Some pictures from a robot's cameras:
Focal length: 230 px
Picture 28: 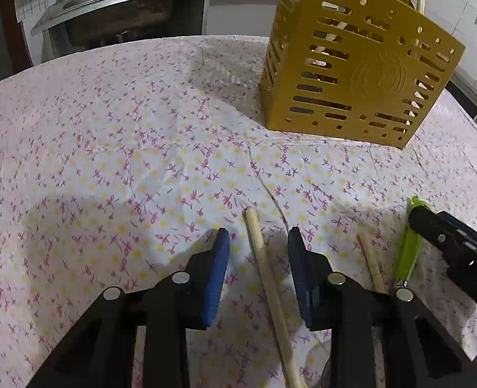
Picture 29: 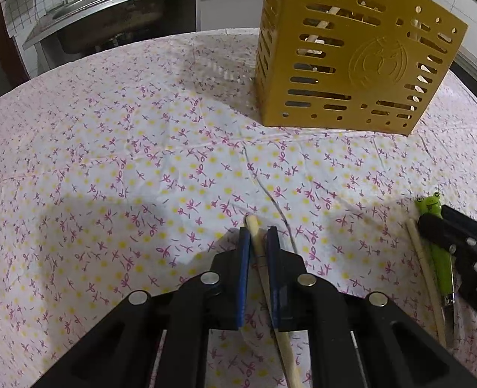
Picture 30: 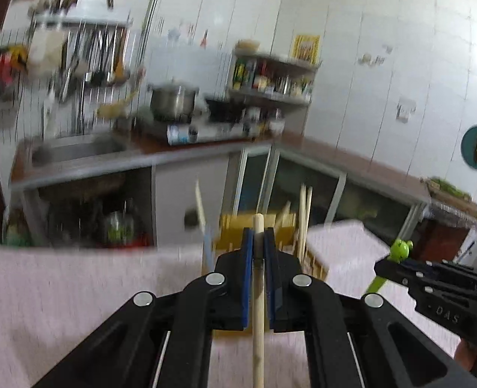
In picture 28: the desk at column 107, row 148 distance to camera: 148 millimeters
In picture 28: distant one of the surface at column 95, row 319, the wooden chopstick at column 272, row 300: the wooden chopstick at column 272, row 300
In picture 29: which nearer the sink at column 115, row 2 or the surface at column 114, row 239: the surface at column 114, row 239
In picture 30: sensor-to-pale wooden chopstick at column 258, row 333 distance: 104 millimeters
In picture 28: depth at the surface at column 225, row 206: 137 millimeters
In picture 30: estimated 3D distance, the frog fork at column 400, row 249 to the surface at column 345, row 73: 1909 millimeters
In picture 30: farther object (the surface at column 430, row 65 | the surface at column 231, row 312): the surface at column 430, row 65
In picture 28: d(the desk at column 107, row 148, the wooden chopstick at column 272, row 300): 146 millimeters
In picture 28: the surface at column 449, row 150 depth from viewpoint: 208 millimeters
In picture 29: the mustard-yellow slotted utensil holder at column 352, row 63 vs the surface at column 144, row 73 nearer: the mustard-yellow slotted utensil holder at column 352, row 63
